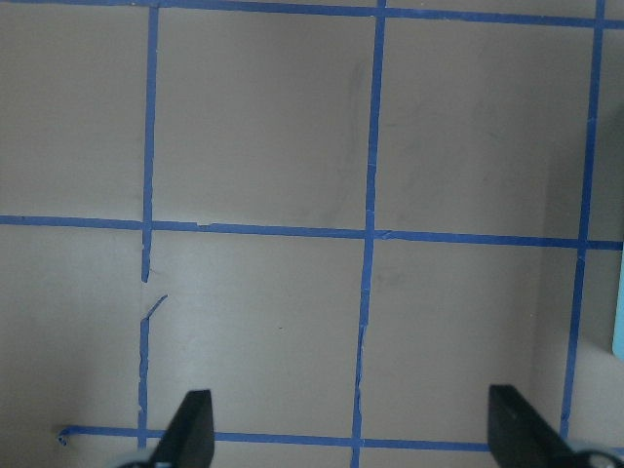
(1) how far is it the point at column 413, row 202 to the point at column 41, row 294
(in cm) Tell me briefly.
Solution: The distance is about 43.0 centimetres.
(2) how far is it the point at column 582, row 197 to the point at column 74, row 152
(in cm) Tell me briefly.
Solution: The distance is about 56.3 centimetres.
(3) how far is it the point at column 193, row 75 to the point at column 461, row 424
(in cm) Tell me briefly.
Solution: The distance is about 49.5 centimetres.
(4) Can you tell how far the point at column 413, row 202 is from the camera (cm)? Tell me briefly.
Solution: Estimated at 49.9 centimetres.
(5) what depth is the point at column 461, row 424 at
(in cm) Tell me briefly.
Solution: The camera is 52.0 centimetres from the point at column 461, row 424.
(6) what depth is the point at column 74, row 152 at
(in cm) Tell me briefly.
Solution: I'd estimate 49.2 centimetres.
